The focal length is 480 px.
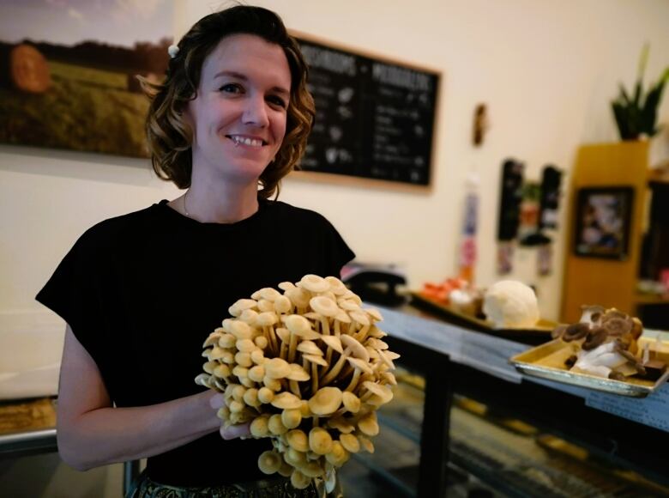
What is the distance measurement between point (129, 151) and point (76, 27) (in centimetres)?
28

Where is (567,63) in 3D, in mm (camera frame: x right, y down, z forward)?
(1596, -1267, 3314)

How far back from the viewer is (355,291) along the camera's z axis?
6.44ft

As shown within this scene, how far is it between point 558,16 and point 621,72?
802 mm

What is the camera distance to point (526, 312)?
1.41m

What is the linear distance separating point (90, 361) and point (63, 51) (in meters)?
0.66

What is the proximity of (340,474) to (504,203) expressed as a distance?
197 centimetres

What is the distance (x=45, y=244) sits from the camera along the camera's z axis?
88cm

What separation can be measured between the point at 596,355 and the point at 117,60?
48.2 inches

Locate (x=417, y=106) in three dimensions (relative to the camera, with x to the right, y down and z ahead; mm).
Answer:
(458, -791, 2678)

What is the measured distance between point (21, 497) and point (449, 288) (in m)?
1.44

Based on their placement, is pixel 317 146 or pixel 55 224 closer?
pixel 55 224

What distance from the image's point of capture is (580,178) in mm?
3451

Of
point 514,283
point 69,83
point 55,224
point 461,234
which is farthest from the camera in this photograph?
point 461,234

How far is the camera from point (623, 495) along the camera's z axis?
4.89 ft

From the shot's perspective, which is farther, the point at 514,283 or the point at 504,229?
the point at 504,229

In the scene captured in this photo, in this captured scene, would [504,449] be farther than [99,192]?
Yes

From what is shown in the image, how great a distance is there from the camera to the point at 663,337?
1234mm

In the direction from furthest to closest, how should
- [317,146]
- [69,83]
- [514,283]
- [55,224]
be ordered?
[317,146], [514,283], [69,83], [55,224]

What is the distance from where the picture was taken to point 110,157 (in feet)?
3.30

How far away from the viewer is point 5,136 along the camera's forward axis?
91cm

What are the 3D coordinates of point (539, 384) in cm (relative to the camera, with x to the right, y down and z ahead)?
(53, 35, 125)

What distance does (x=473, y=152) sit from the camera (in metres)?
2.93
